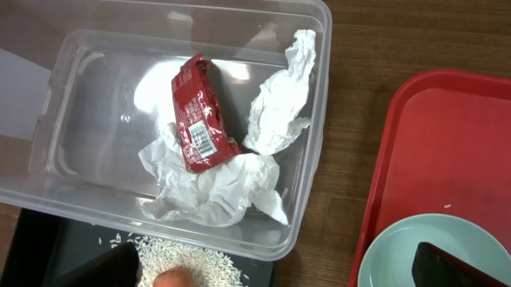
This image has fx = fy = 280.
<question>how much do we shift the wrist sideways to center the fingers on the red wrapper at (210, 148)
No need to be exact.</question>
<answer>Left: 6 centimeters</answer>
<question>For alignment with the tray at (467, 157), what lateral step should the arm take? No need to be exact.</question>
<answer>Right: 18 centimeters</answer>
<question>Forward gap along the gripper's pointing direction between gripper tips and the tray at (467, 157)? No need to be exact.</question>
<answer>17 centimeters</answer>
<question>Euclidean distance, fingertips → the white napkin at (275, 127)? No need to be exact.</question>
<answer>17 centimeters</answer>
<question>How far is the red wrapper from me, looking through this camera? No need to be exact.</question>
<answer>26 centimeters</answer>
